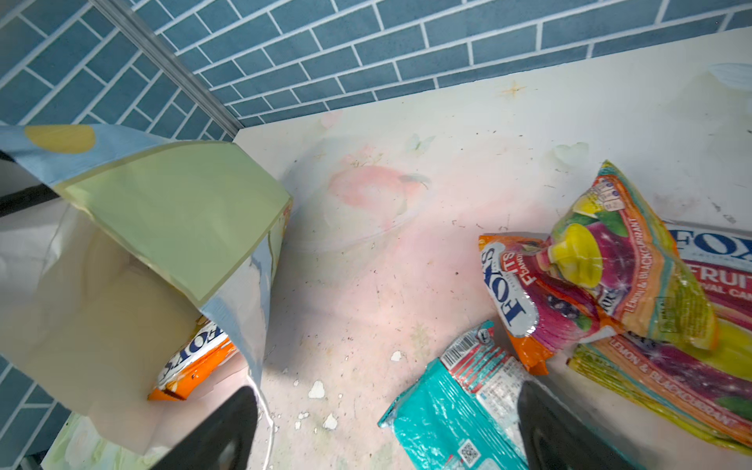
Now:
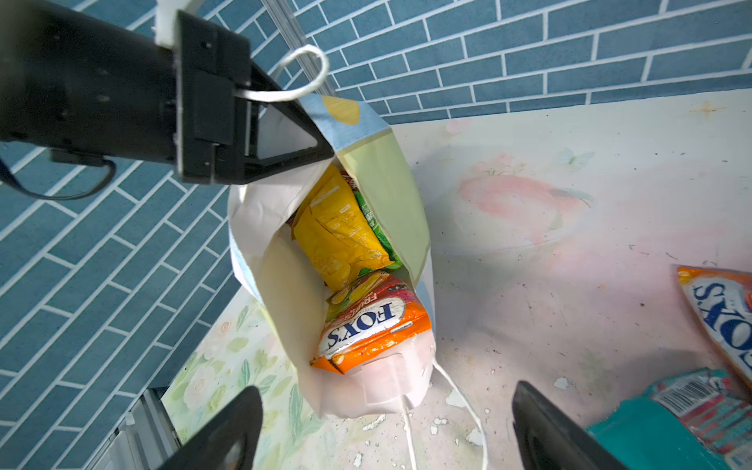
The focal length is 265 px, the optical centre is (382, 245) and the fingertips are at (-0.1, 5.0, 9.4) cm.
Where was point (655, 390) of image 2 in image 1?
[446, 349]
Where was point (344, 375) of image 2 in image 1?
[187, 400]
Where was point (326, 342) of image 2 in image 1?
[162, 372]
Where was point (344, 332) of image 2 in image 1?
[177, 358]
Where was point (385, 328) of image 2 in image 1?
[214, 346]
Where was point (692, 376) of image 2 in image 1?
[468, 332]
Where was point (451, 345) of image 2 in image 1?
[315, 341]
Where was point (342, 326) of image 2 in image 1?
[179, 352]
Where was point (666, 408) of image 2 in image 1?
[443, 364]
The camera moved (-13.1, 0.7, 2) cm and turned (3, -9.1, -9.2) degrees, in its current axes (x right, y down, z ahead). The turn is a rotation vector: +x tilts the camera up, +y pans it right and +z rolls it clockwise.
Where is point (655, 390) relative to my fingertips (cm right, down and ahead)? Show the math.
In image 1: (446, 349)
Lens distortion: small
With the camera's turn undone = (446, 349) rotated by (-3, 9.1, 9.2) degrees = (474, 384)
Parallax in x = 474 − 655 = -181 px
Pixels from centre = 474 − 382 = 92 px
Depth = (focal length × move right − pixels from centre × move ahead) / parallax = (265 × (-13.1) − 92 × 2) / (-181) = (-3471.5 − 184) / (-181) = -3655.5 / (-181) = 20.2 cm
Right of the camera ≈ 20.9 cm
Down from the camera ≈ 10.3 cm
From the fingertips = (right, down, depth) − fingertips = (20.9, 10.3, 20.2) − (-0.1, 5.0, 9.4) = (21.0, 5.3, 10.8) cm
Between the fingers? no
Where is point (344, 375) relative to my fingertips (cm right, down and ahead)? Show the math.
In image 1: (187, 400)
Lens distortion: small
With the camera's turn undone = (187, 400) rotated by (-3, 9.1, 9.2) degrees = (220, 374)
Parallax in x = 220 − 344 = -124 px
Pixels from centre = 220 − 382 = -162 px
Depth = (focal length × move right − pixels from centre × move ahead) / parallax = (265 × (-13.1) − (-162) × 2) / (-124) = (-3471.5 − (-324)) / (-124) = -3147.5 / (-124) = 25.4 cm
Right of the camera ≈ -3.6 cm
Down from the camera ≈ 11.6 cm
From the fingertips = (right, down, depth) − fingertips = (-3.6, 11.6, 25.4) − (-0.1, 5.0, 9.4) = (-3.5, 6.6, 16.0) cm
Between the fingers? no
